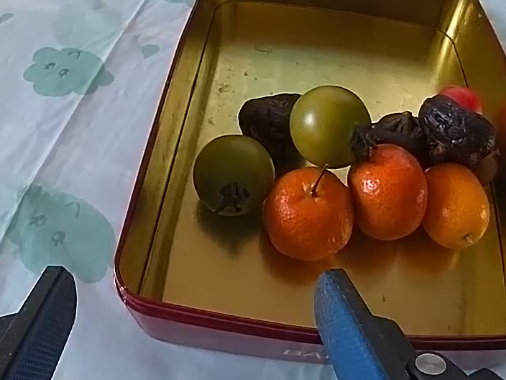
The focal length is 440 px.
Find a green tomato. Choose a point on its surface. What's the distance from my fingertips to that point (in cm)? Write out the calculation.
Where the fingertips would meet: pixel (192, 273), depth: about 13.1 cm
Green tomato: pixel (325, 116), depth: about 17.2 cm
Forward = object depth - fingertip depth = 17.2 - 13.1 = 4.1 cm
Right of the fingertips: about 5.3 cm
Down from the fingertips: about -5.1 cm
Distance = sqrt(forward^2 + right^2 + down^2) = sqrt(4.1^2 + 5.3^2 + (-5.1)^2) = 8.4 cm
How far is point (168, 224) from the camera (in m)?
0.20
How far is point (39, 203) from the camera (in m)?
0.22
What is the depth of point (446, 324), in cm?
16.6
